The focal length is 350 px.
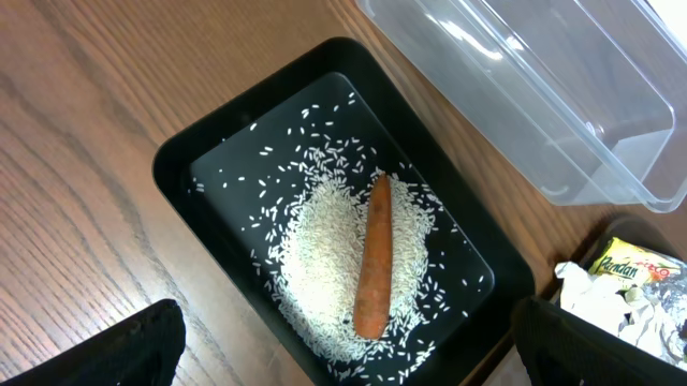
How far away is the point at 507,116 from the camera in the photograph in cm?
29.0

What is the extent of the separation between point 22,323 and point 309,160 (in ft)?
0.759

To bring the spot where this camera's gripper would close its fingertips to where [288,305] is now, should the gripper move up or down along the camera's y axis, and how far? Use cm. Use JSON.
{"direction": "down", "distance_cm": 5.4}

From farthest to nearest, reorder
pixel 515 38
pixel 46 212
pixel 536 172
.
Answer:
pixel 515 38 → pixel 536 172 → pixel 46 212

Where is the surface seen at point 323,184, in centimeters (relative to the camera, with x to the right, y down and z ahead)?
(-1.9, -0.7, 29.2)

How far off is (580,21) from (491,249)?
23.5 centimetres

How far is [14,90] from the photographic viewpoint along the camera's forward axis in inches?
9.96

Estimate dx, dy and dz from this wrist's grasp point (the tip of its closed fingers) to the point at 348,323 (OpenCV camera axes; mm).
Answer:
(2, 72, 188)

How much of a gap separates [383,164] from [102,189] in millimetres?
221

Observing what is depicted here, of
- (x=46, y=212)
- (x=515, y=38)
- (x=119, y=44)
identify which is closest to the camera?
(x=46, y=212)

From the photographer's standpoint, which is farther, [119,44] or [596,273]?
[596,273]

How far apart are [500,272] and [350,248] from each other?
13.9 cm

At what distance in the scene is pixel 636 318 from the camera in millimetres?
323

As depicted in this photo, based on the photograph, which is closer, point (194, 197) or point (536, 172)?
point (194, 197)

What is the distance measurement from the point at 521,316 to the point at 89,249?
283 mm

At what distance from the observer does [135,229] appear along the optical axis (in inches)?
10.20

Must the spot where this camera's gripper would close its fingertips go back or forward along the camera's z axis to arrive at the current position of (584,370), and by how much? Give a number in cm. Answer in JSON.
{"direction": "back", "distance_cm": 3.1}

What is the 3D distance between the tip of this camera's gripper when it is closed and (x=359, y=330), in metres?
0.185

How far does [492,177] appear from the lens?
13.25 inches

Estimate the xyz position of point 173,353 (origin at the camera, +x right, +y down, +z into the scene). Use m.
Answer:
(-0.046, 0.043, 0.092)

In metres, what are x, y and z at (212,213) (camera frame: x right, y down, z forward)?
(-0.104, 0.016, 0.270)

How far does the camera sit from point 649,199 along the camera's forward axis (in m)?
0.252

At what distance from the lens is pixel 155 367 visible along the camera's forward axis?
0.085 m

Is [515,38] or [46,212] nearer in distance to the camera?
[46,212]

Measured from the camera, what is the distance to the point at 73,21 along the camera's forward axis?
26.7 cm

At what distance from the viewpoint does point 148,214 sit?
0.262 m

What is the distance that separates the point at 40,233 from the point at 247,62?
199 millimetres
